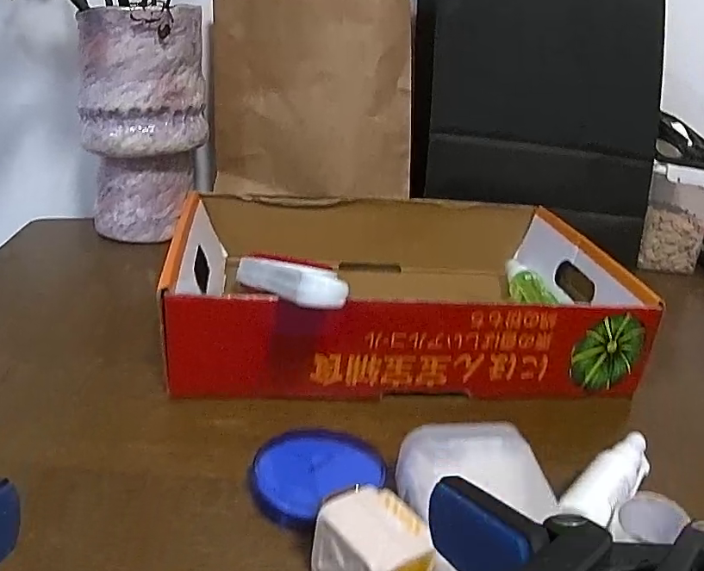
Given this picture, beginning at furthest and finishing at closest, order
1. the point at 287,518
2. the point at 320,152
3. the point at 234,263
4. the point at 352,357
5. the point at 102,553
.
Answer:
the point at 320,152 > the point at 234,263 > the point at 352,357 > the point at 287,518 > the point at 102,553

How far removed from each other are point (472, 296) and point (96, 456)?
36.7 centimetres

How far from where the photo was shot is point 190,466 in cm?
32.7

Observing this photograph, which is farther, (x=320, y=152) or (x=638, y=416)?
(x=320, y=152)

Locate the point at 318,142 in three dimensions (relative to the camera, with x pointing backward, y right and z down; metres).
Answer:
(-0.655, -0.032, -0.148)

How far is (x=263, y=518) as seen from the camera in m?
0.296

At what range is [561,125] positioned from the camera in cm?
62.7

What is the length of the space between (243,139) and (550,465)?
466 mm

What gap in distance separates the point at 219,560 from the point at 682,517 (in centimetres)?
23.1

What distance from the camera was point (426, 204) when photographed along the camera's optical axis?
1.972ft

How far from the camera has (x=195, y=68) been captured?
607 millimetres

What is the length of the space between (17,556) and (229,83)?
534 millimetres

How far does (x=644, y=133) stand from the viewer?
0.631m

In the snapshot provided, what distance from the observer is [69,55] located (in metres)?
0.664

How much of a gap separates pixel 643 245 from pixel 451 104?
0.284m

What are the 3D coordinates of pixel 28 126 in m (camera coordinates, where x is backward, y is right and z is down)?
(-0.690, -0.382, -0.200)

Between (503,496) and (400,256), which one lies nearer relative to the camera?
(503,496)

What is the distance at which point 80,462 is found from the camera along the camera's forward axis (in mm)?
316

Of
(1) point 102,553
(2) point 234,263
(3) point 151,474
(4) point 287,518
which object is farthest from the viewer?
(2) point 234,263

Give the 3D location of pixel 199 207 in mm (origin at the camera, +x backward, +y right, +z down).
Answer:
(-546, -131, -68)

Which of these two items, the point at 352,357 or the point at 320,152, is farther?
the point at 320,152

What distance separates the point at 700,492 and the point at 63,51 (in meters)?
0.749

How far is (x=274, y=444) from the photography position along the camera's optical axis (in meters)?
0.329
